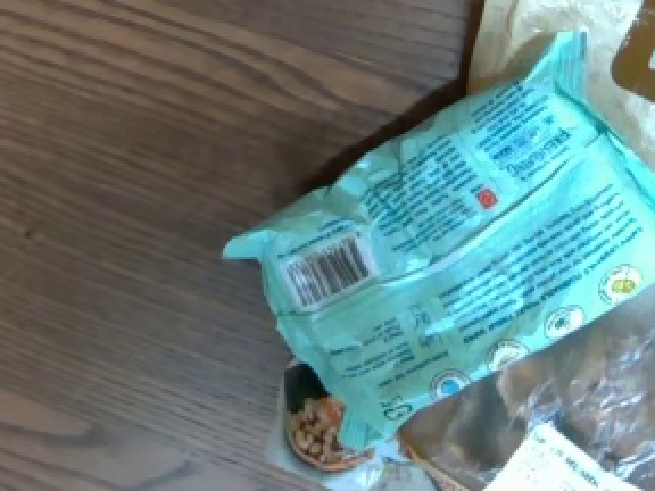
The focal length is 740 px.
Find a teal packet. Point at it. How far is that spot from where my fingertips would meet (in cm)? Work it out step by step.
Where the fingertips would meet: at (315, 423), depth ≈ 9.5 cm
Teal packet: at (499, 223), depth ≈ 21.4 cm
Ahead = object depth - fingertip depth = 21.4 - 9.5 = 11.9 cm
Right of the fingertips ≈ 5.2 cm
Down from the fingertips ≈ -1.6 cm
Distance = √(ahead² + right² + down²) = √(11.9² + 5.2² + (-1.6)²) = 13.1 cm
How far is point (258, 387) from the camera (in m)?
0.277
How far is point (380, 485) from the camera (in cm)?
24.9
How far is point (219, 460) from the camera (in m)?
0.284
